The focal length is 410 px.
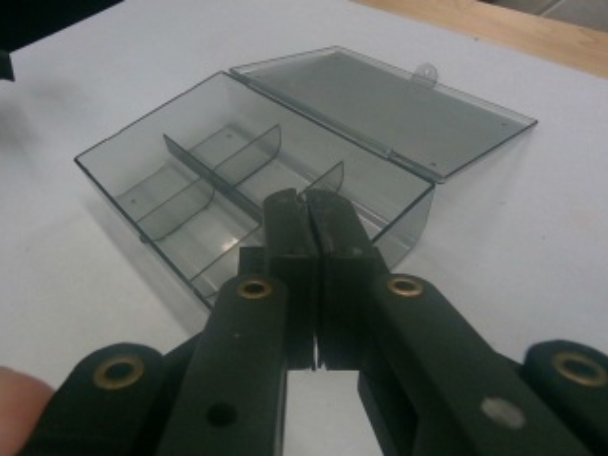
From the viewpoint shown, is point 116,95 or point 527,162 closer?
point 527,162

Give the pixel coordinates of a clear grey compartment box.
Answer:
(109,179)

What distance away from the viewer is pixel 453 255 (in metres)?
0.236

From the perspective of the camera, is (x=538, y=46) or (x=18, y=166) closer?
(x=18, y=166)

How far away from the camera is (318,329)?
84 millimetres

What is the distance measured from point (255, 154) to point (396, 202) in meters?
0.102

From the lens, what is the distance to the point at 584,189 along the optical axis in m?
0.257

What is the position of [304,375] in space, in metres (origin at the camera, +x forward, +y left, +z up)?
(0.201, 0.000, -0.071)

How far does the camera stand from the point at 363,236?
0.089 meters

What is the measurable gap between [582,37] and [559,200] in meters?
0.231

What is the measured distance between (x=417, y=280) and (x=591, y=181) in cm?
24.1

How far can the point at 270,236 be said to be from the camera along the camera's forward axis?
0.089 metres

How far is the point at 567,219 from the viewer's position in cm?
24.5

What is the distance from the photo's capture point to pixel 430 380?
2.13 inches

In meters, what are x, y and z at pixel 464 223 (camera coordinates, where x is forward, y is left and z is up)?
(0.250, -0.093, 0.003)

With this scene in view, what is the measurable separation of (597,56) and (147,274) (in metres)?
0.407

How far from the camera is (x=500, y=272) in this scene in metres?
0.227

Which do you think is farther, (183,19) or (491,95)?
(183,19)
